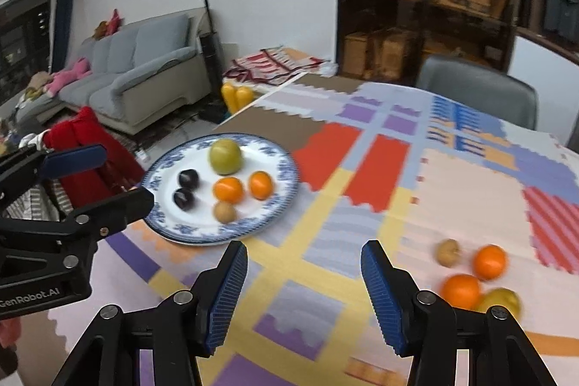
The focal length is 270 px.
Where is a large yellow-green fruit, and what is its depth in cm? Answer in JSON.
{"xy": [224, 153], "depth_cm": 33.2}
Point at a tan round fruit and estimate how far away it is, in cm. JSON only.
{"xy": [447, 252], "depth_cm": 23.1}
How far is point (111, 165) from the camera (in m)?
0.425
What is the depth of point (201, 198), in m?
0.315
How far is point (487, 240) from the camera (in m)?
0.261
